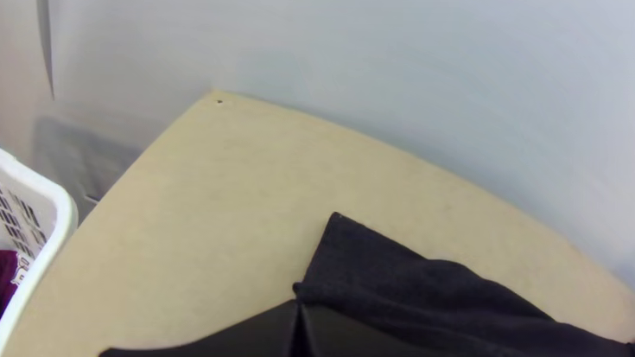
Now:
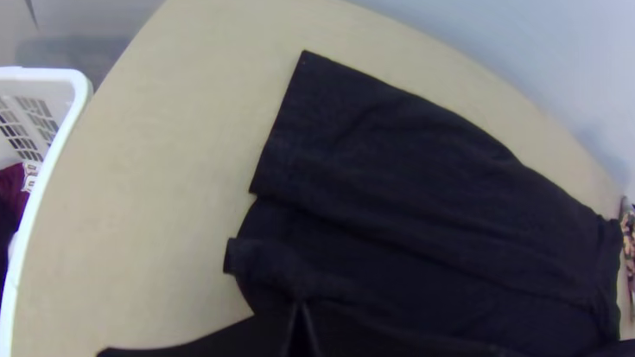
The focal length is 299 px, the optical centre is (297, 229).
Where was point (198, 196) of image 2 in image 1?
out of view
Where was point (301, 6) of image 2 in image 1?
[329, 147]
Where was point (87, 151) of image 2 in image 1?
[55, 308]
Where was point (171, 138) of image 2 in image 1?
[153, 325]
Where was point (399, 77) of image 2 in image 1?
[440, 245]
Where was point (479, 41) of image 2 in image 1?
[518, 181]
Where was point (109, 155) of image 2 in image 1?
[78, 324]
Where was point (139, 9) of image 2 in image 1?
[152, 118]
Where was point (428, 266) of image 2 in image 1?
out of view
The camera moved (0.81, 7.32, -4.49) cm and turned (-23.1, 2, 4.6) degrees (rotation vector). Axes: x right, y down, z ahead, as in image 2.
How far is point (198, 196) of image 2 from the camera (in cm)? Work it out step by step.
Match in image 1: out of view, so can't triangulate
Depth ~ 21.5 cm
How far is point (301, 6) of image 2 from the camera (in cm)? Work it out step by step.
Match in image 1: (329, 147)
Lens distortion: too large to triangulate
Depth ~ 29.6 cm
